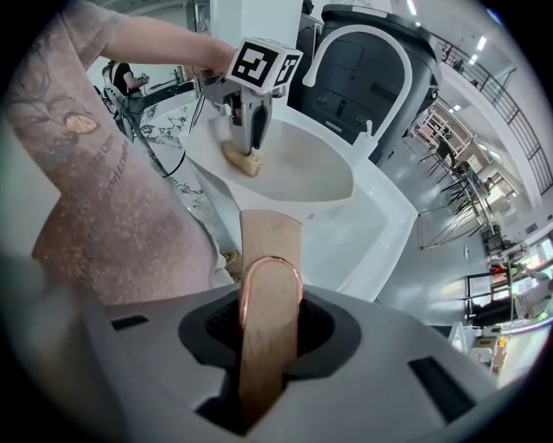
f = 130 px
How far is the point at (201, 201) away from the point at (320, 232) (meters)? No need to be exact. 1.14 m or so.
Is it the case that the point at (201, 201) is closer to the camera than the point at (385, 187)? No.
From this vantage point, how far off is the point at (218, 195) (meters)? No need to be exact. The point at (218, 195) sits about 0.25 m away.
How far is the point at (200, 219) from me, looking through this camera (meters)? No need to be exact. It's about 1.06 m away.
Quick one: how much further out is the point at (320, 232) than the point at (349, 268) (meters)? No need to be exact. 0.05 m behind.
